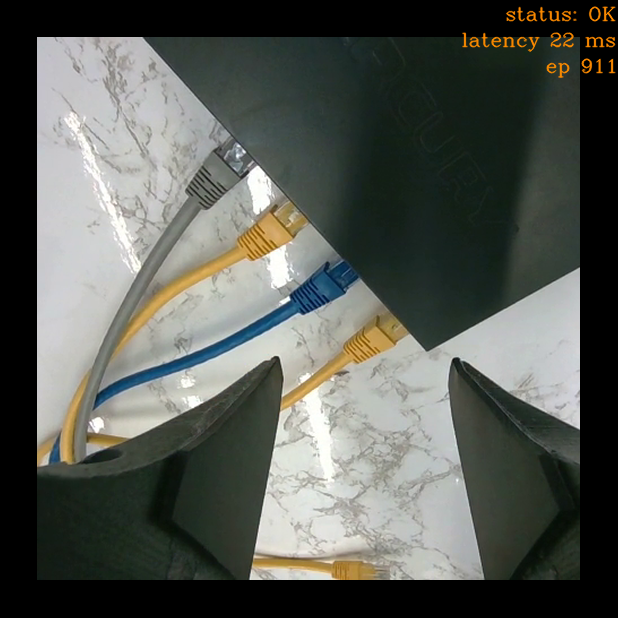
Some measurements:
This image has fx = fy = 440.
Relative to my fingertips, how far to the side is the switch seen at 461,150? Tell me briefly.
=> Best guess: 1.2 inches to the right.
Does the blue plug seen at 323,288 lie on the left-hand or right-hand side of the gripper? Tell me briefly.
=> That's left.
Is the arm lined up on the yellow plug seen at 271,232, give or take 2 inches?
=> Yes
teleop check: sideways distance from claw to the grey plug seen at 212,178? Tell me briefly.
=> Best guess: 2.1 inches to the left.
